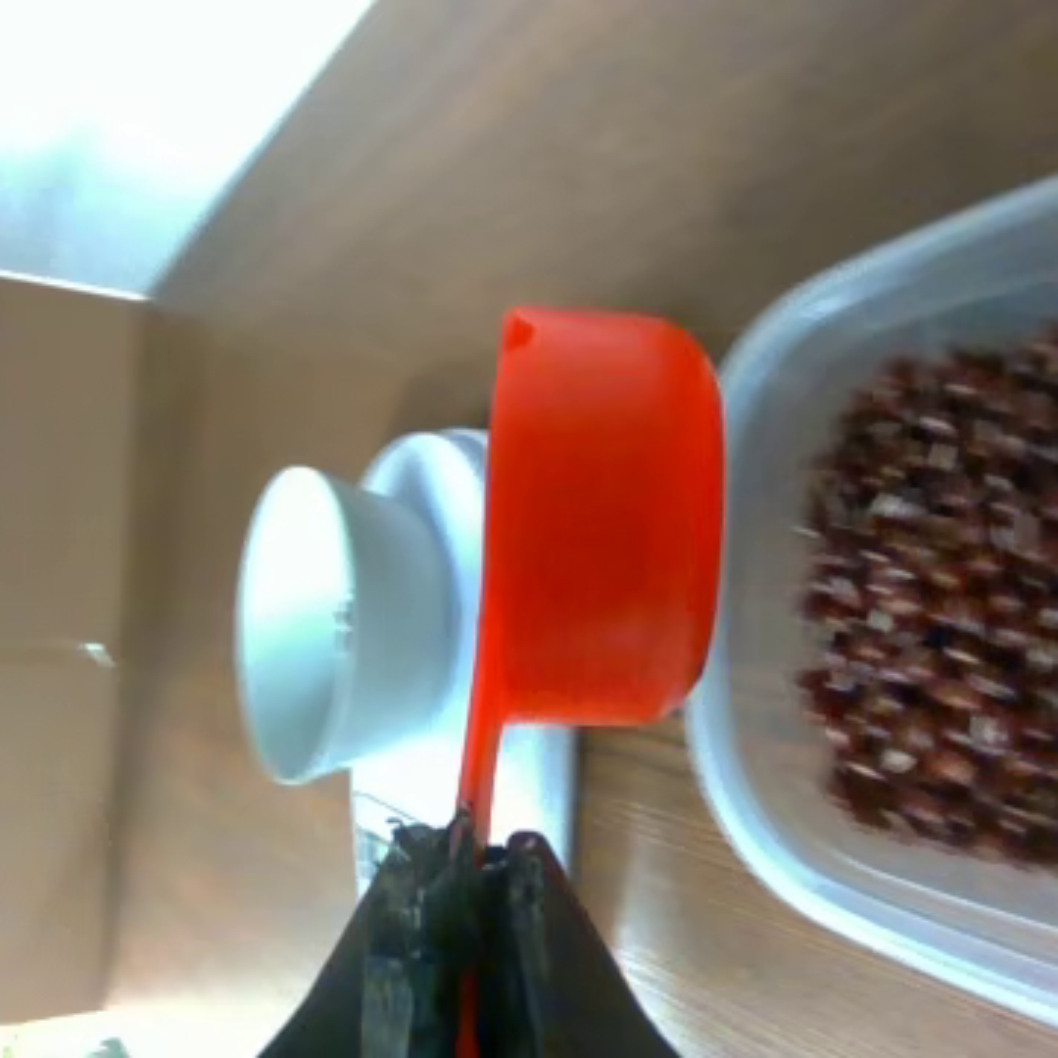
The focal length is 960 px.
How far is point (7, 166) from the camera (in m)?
0.82
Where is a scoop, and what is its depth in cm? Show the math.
Position in the image: (603, 524)
Edges: (484, 574), (715, 593)
Size in pixels = √((715 - 484)² + (593 - 574)²) = 232 px
Physical size ≈ 2.6 cm
Distance = focal length × physical size / size in pixels = 960 × 2.6 / 232 = 10.8 cm
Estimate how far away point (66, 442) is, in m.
1.09
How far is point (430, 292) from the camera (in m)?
0.48
